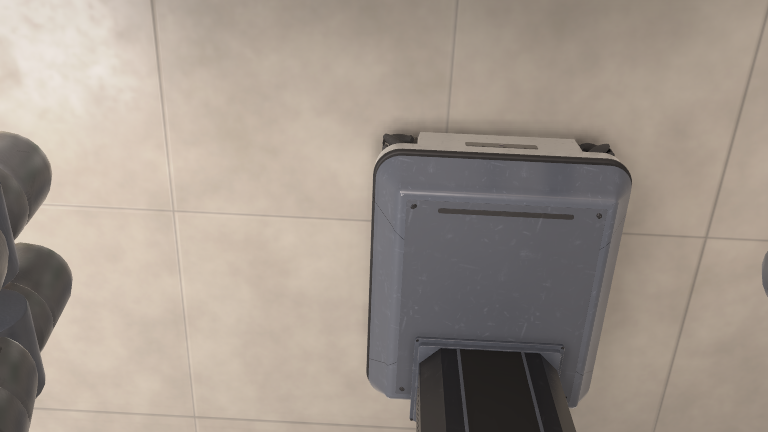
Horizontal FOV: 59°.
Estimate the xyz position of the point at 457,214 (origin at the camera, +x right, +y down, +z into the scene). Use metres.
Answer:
(0.133, -0.003, 1.219)

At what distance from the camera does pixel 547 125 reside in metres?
1.411

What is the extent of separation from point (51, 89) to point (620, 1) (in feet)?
3.836

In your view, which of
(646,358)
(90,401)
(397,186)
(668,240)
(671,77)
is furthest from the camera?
(90,401)

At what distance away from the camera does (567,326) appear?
131.3cm

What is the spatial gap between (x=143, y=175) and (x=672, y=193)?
3.807 ft

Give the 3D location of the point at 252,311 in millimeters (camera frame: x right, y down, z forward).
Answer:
(-319, 231, 1633)

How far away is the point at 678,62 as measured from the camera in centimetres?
134.7

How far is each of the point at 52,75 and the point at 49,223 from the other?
0.352 meters

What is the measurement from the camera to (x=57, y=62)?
1.389 meters

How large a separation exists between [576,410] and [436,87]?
0.921m

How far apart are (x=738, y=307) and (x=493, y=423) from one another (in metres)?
0.799

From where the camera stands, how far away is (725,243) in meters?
1.513

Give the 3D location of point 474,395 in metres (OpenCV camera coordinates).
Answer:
(0.161, 0.319, 1.197)

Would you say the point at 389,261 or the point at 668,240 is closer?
the point at 389,261

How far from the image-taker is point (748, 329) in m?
1.607

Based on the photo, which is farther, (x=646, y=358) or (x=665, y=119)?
(x=646, y=358)

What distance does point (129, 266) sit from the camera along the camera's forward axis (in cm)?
159.1

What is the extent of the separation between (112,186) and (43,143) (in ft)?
0.550

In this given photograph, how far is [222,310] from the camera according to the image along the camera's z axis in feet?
5.362

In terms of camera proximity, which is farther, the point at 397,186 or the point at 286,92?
the point at 286,92

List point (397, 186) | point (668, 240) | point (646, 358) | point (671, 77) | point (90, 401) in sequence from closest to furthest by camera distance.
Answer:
point (397, 186) < point (671, 77) < point (668, 240) < point (646, 358) < point (90, 401)

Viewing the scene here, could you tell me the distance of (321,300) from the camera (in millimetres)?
1613
